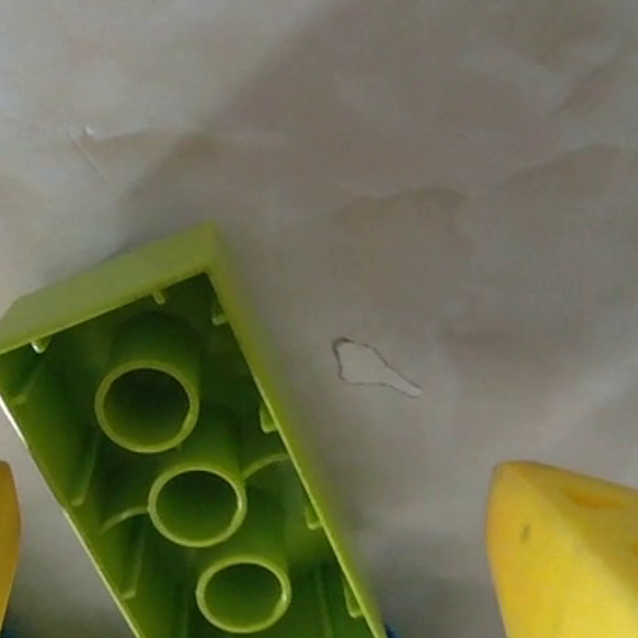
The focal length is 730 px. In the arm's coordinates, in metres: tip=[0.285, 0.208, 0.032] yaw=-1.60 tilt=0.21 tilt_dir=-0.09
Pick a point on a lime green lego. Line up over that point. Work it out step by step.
Lime green lego: at (194, 475)
Spot straight below the gripper: (252, 452)
Gap right in the image ≈ -0.009 m
Gap up in the image ≈ -0.006 m
Image right, in the arm's axes = (cos(yaw), sin(yaw)) = (cos(-1.60), sin(-1.60)) = (-0.029, -1.000)
Image up, in the arm's axes = (-sin(yaw), cos(yaw)) = (1.000, -0.029)
Move = gap right * image right + gap up * image up = -0.009 * (-0.029, -1.000) + (-0.006) * (1.000, -0.029) = (-0.006, 0.009) m
New position = tip + move = (0.285, 0.208) + (-0.006, 0.009) = (0.279, 0.217) m
Length of the move = sqrt((-0.006)^2 + 0.009^2) = 0.011 m
Lined up before the move (within 0.02 m)? 0.011 < 0.02, so yes
